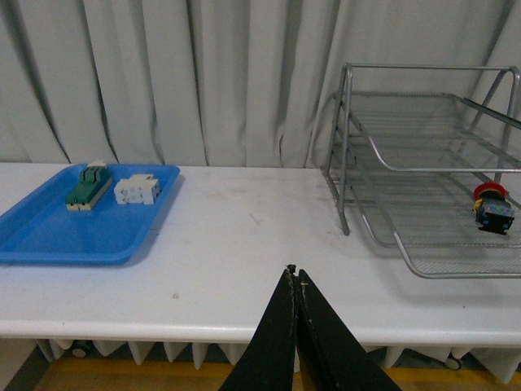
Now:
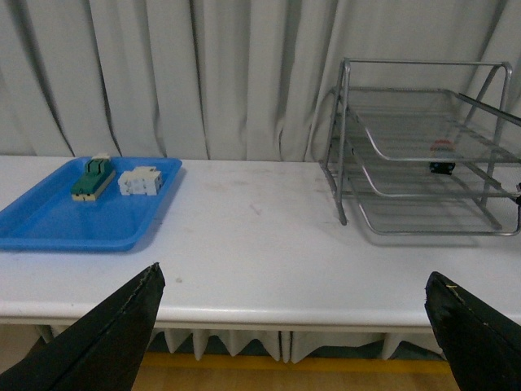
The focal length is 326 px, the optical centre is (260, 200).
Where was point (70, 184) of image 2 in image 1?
[65, 193]
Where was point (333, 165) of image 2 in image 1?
[335, 172]
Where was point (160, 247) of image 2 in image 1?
[157, 260]
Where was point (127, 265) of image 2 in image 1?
[122, 279]
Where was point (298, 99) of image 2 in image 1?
[299, 105]
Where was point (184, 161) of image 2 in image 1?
[182, 168]
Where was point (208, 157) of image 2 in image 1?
[207, 164]
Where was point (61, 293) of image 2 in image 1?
[52, 311]
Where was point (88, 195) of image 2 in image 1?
[83, 205]
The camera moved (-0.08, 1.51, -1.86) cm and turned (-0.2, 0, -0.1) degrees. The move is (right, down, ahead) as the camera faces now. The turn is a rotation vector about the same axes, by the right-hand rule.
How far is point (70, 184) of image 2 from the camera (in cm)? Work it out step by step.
In image 1: (65, 193)
Lens distortion: small
With the camera's turn undone = (65, 193) rotated by (0.2, 0, 0.1) degrees = (65, 192)
Shift in y = 192 - 184 = 8 px, too small to triangulate
Depth by eye ~ 69.0 cm
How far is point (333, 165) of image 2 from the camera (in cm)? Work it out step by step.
In image 1: (335, 172)
Lens distortion: small
With the camera's turn undone = (335, 172) rotated by (0.2, 0, 0.1) degrees = (335, 171)
Shift in y = 171 - 165 = 6 px, too small to triangulate
Depth by eye ~ 75.5 cm
